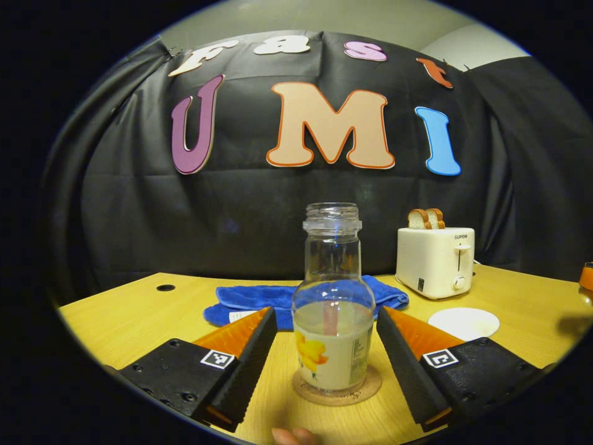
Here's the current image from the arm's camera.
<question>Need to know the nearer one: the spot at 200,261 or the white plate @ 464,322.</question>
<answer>the white plate @ 464,322</answer>
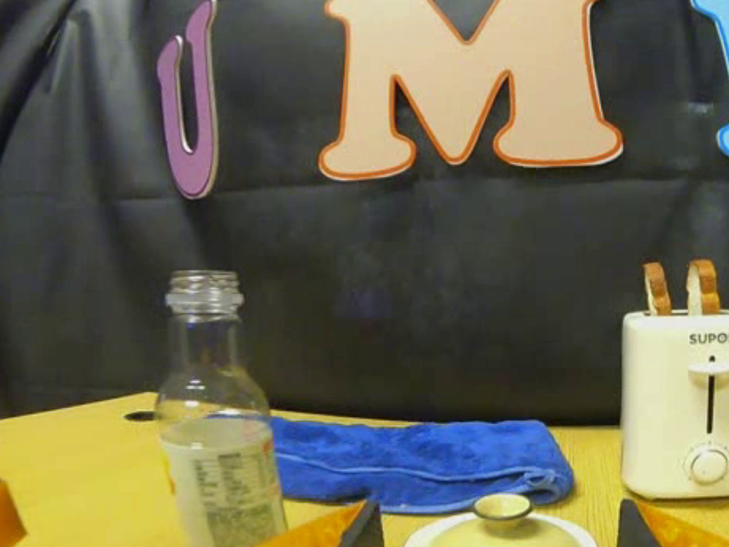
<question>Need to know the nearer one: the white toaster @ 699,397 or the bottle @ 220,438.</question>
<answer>the bottle</answer>
